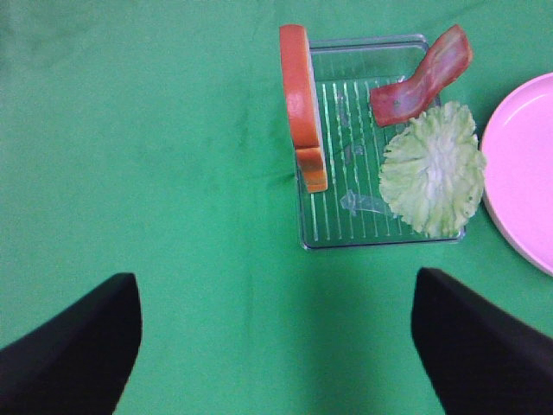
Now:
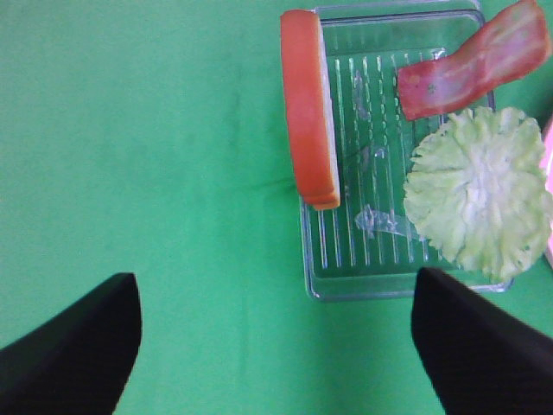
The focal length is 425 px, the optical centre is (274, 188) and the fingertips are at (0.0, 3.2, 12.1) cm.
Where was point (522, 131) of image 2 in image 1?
[459, 116]
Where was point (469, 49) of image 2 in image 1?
[421, 70]
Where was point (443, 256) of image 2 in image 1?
[414, 229]
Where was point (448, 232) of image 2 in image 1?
[415, 208]
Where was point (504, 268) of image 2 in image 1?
[457, 221]
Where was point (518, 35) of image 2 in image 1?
[450, 51]
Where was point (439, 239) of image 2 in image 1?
[409, 215]
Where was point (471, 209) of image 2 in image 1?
[431, 187]
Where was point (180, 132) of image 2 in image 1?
[200, 136]
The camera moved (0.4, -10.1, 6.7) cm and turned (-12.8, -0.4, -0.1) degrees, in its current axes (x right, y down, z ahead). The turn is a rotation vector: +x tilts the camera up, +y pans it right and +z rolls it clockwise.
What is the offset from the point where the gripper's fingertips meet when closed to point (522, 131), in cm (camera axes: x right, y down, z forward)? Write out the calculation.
In image 1: (459, 116)
Lens distortion: small
Corrected for the turn = (459, 116) rotated by (12.8, 0.4, 0.1) degrees = (475, 13)
Shift in y = 13 − 131 = -118 px
Pixels from centre = 13 − 188 = -175 px
Depth = (focal length × move down − pixels from centre × move ahead) ÷ shift = (425 × (-10.1) − (-175) × 6.7) ÷ (-118) = (-4292.5 − (-1172.5)) ÷ (-118) = -3120 ÷ (-118) = 26.4 cm
Right of the camera ≈ 15.2 cm
Down from the camera ≈ -3.5 cm
Offset = (right, down, depth) − fingertips = (15.2, -3.5, 26.4) − (0.0, 3.2, 12.1) = (15.2, -6.7, 14.3) cm
Between the fingers? no
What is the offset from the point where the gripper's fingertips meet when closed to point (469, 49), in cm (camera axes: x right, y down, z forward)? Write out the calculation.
In image 1: (421, 70)
Lens distortion: small
Corrected for the turn = (421, 70) rotated by (12.8, 0.4, 0.1) degrees = (439, -41)
Shift in y = -41 − 49 = -90 px
Pixels from centre = -41 − 188 = -229 px
Depth = (focal length × move down − pixels from centre × move ahead) ÷ shift = (425 × (-10.1) − (-229) × 6.7) ÷ (-90) = (-4292.5 − (-1534.3)) ÷ (-90) = -2758.2 ÷ (-90) = 30.6 cm
Right of the camera ≈ 13.9 cm
Down from the camera ≈ -9.9 cm
Offset = (right, down, depth) − fingertips = (13.9, -9.9, 30.6) − (0.0, 3.2, 12.1) = (13.9, -13.1, 18.5) cm
Between the fingers? no
